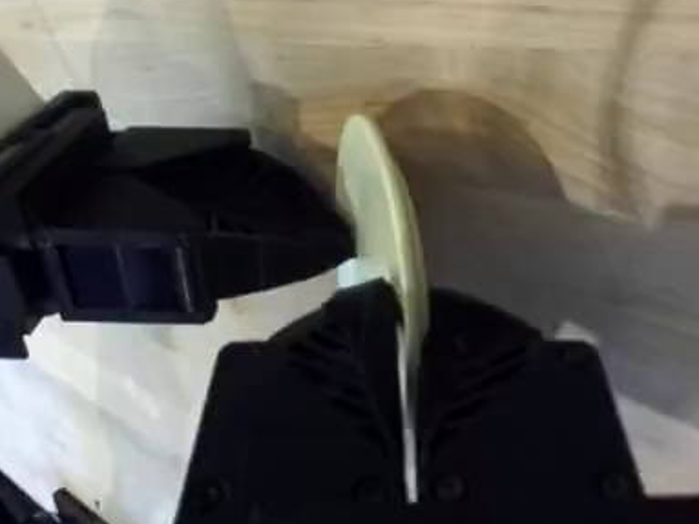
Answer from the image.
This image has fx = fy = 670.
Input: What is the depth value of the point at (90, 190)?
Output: 237 millimetres
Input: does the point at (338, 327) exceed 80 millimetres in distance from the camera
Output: yes
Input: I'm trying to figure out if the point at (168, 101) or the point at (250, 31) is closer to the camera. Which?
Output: the point at (250, 31)
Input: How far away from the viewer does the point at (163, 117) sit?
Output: 339 millimetres
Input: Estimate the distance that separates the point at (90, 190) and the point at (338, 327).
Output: 121 millimetres
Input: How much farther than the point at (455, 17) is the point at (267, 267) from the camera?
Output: 33 millimetres
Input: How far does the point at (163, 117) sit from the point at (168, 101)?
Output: 12 millimetres
